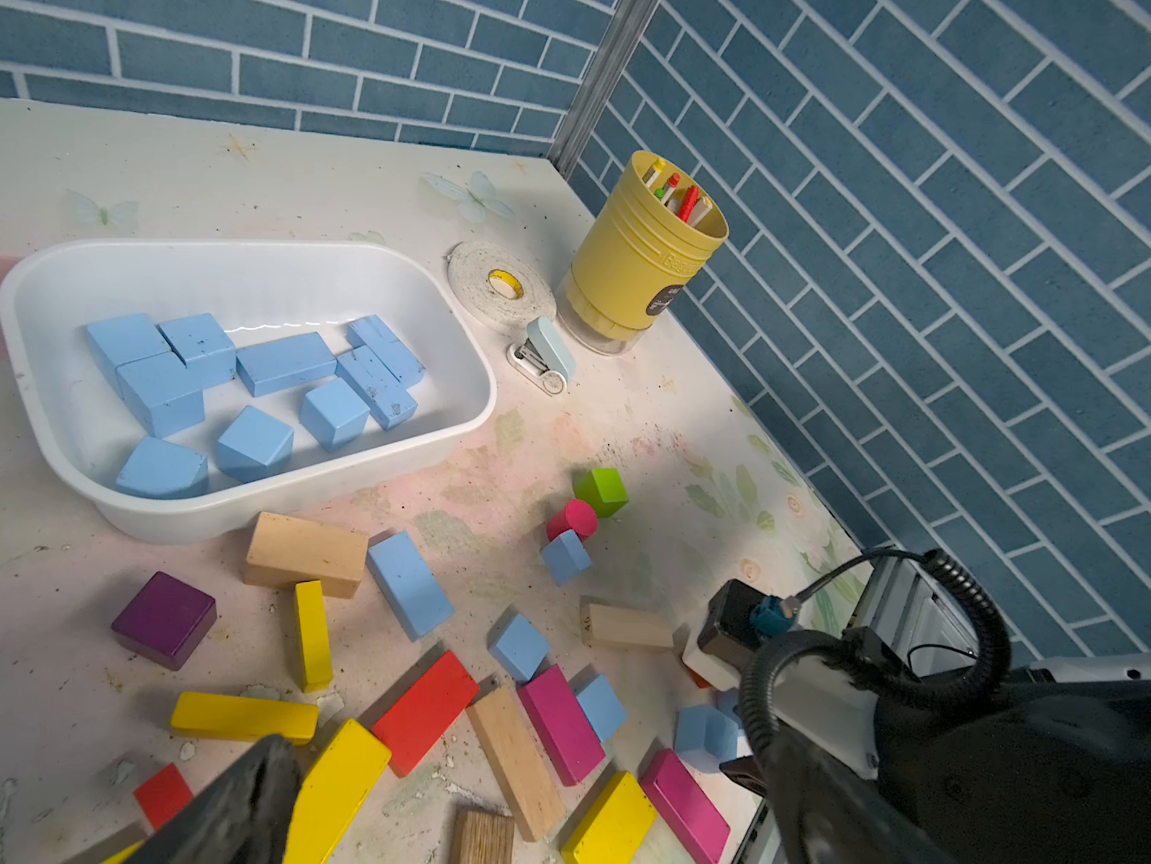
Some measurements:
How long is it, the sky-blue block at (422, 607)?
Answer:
6.0 cm
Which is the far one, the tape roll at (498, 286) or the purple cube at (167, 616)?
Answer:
the tape roll
